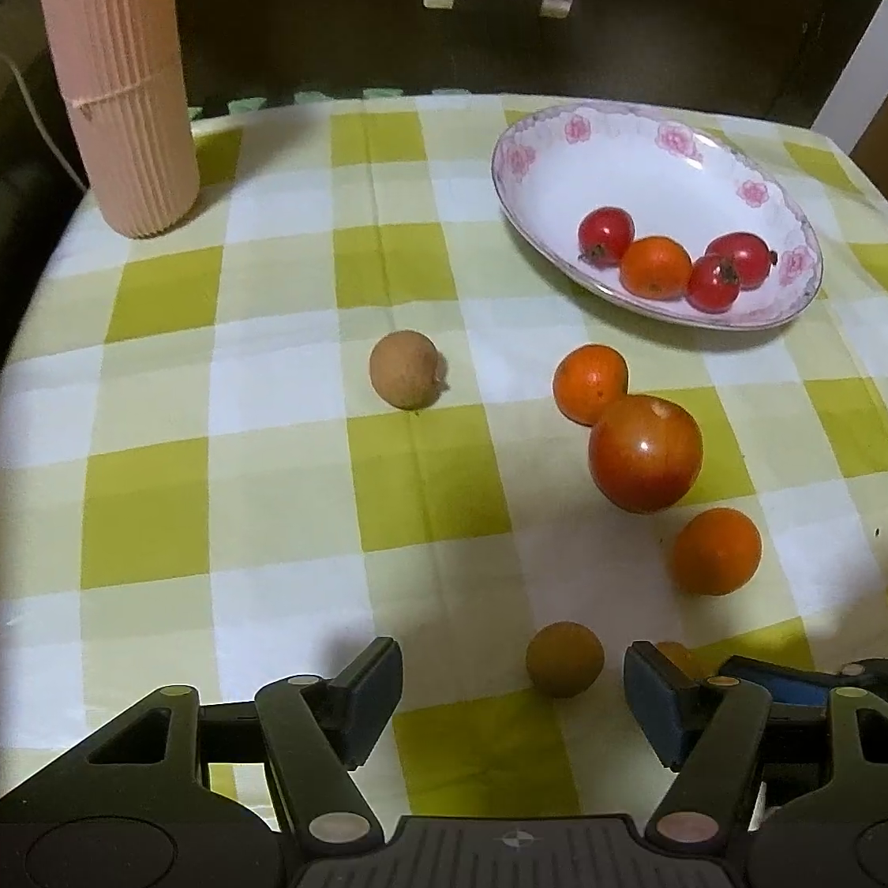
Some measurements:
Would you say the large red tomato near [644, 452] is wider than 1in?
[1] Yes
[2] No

1

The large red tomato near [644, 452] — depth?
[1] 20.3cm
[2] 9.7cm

1

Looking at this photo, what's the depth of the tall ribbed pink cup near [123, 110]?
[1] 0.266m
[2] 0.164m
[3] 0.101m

2

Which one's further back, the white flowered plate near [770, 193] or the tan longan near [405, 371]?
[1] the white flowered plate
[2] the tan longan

1

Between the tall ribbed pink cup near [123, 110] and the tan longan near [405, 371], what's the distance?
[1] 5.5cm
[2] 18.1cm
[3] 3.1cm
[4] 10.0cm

2

